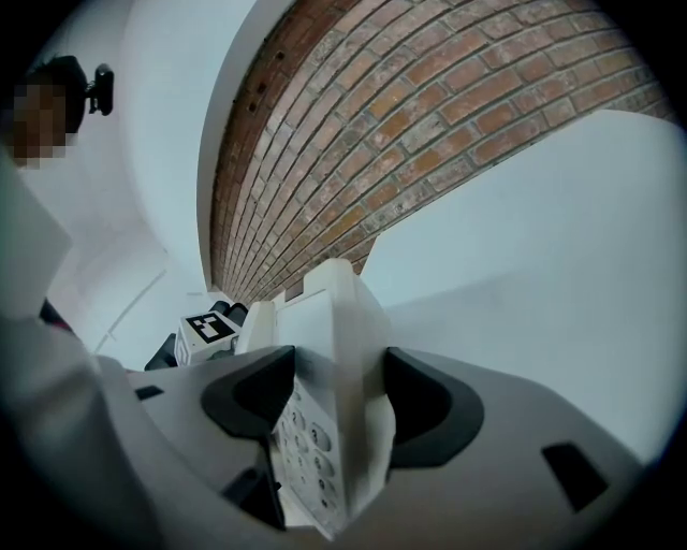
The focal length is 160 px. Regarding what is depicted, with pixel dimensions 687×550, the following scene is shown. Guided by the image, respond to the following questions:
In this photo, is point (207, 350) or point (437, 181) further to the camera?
point (437, 181)

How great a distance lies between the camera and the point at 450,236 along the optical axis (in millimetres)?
256

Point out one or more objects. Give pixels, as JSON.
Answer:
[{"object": "keypad", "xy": [300, 430]}]

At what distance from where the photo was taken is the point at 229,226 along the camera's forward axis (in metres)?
0.87

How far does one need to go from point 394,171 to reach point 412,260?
0.857 feet

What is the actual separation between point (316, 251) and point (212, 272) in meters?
1.76

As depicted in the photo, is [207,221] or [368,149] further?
[207,221]

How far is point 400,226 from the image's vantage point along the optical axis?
0.44 m

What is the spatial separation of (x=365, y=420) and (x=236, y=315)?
5.616 feet

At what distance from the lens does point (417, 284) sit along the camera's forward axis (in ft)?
0.81

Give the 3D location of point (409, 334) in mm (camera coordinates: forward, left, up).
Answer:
(197, -89, -85)

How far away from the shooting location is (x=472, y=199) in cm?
26.5

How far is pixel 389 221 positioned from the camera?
48.8 cm

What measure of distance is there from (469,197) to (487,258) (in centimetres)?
19.7

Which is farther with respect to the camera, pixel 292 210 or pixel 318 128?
pixel 292 210

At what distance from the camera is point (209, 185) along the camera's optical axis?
1.960 feet

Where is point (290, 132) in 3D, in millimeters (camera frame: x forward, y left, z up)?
(405, 161, 430)

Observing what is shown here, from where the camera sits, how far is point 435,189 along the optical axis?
0.37m
